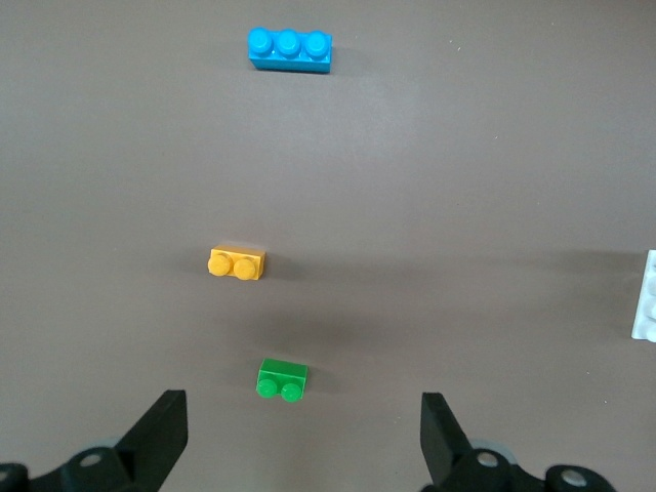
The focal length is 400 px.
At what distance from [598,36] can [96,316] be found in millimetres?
747

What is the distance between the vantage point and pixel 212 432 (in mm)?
580

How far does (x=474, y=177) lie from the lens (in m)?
0.517

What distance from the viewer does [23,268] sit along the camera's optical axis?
53.3 centimetres

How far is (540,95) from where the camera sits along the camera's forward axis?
19.65 inches

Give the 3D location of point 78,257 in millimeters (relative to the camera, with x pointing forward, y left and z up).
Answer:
(532, 341, -10)

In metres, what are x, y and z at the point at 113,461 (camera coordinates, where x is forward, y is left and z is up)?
(0.104, 0.057, -0.056)

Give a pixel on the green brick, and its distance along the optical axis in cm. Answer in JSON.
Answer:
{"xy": [282, 377], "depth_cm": 52.6}

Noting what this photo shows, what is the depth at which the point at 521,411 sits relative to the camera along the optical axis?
576 mm

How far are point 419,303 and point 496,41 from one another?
347 mm

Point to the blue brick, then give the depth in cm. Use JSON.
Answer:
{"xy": [290, 49], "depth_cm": 43.8}

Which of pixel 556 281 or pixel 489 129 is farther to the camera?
pixel 556 281

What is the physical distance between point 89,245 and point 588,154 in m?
0.670

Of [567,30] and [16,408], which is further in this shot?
[16,408]

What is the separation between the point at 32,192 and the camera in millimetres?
515

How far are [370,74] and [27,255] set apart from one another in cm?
51.3

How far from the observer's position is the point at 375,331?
0.553m

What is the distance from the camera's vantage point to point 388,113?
1.648 feet
